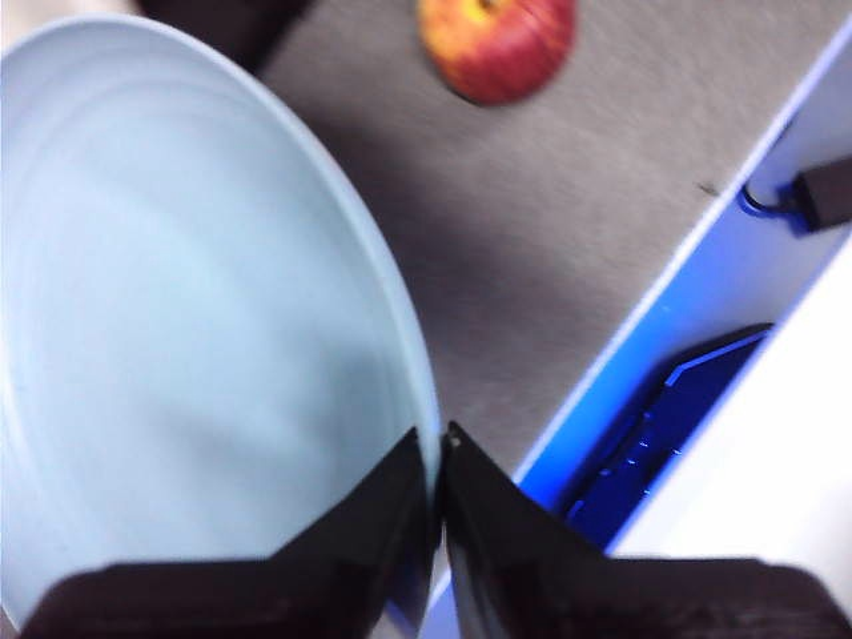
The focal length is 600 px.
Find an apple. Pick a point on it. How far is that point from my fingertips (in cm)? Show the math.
Where the fingertips would meet: pixel (435, 442), depth ≈ 13.3 cm
Apple: pixel (495, 49), depth ≈ 27.3 cm
Ahead = object depth − fingertip depth = 27.3 − 13.3 = 14.0 cm
Right of the fingertips ≈ 2.7 cm
Down from the fingertips ≈ -14.8 cm
Distance = √(ahead² + right² + down²) = √(14.0² + 2.7² + (-14.8)²) = 20.6 cm
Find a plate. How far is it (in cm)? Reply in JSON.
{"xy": [214, 362], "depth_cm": 17.8}
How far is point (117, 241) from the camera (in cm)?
18.5
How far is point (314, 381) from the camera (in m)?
0.164
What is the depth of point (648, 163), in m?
0.301
